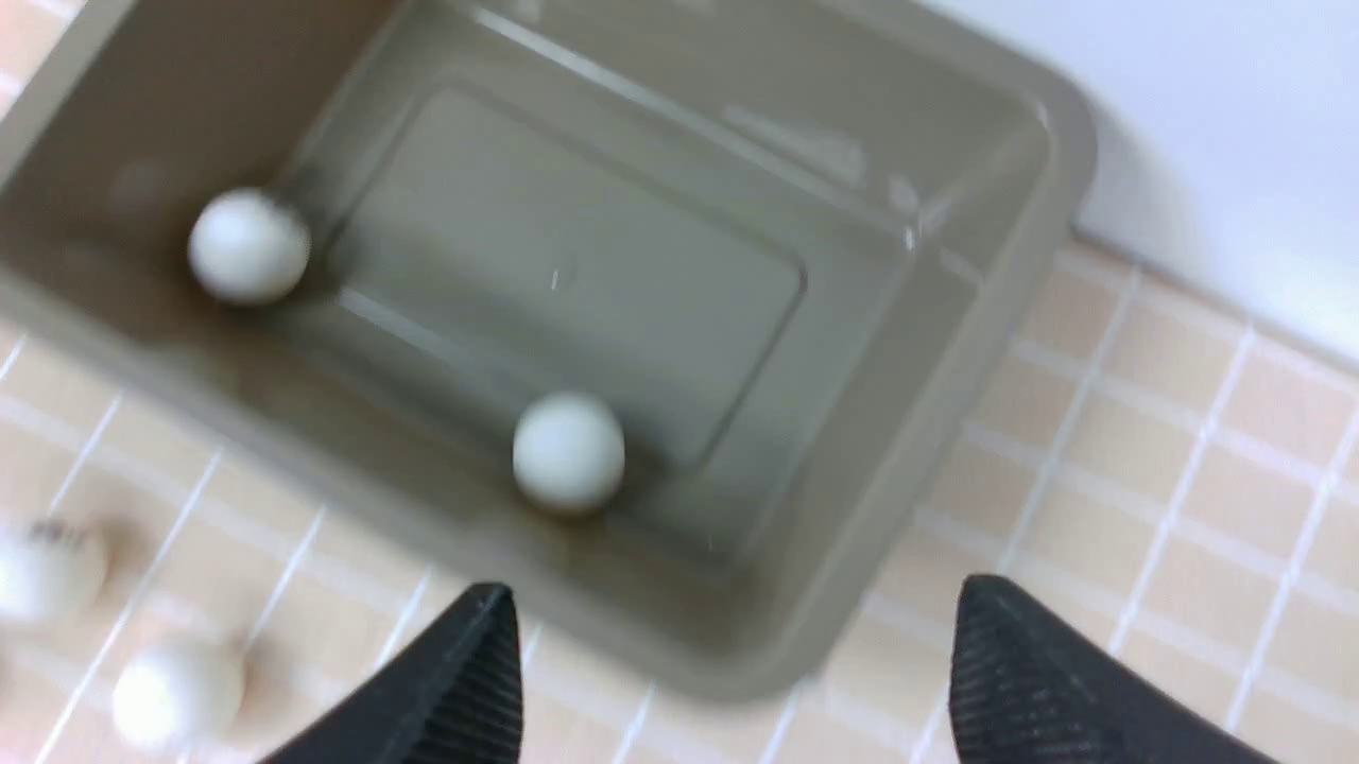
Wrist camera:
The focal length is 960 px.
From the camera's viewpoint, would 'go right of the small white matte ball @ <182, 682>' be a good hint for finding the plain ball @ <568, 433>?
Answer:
yes
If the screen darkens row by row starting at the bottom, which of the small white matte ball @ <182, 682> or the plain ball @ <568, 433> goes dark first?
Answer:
the small white matte ball
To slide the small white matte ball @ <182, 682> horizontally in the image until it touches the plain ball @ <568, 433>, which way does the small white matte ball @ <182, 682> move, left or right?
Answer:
right
